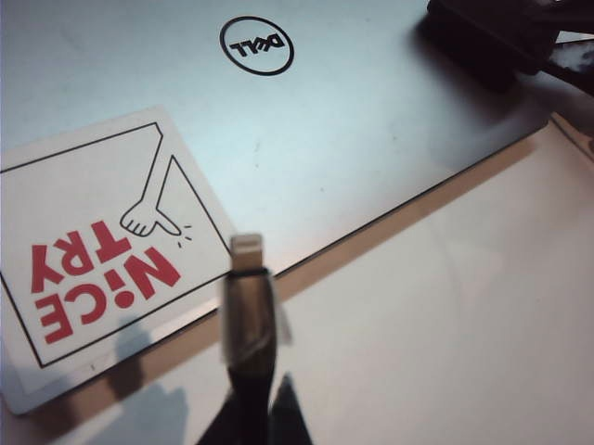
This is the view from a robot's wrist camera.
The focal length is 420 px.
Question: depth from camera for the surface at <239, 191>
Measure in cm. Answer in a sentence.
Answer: Measured from the camera, the surface at <239, 191> is 19.1 cm away.

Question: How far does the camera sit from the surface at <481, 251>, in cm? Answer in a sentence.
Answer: The estimated depth of the surface at <481, 251> from the camera is 24.4 cm.

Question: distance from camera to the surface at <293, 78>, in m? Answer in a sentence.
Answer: From where the picture was taken, the surface at <293, 78> is about 0.228 m away.

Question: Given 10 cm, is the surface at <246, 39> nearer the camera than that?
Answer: no

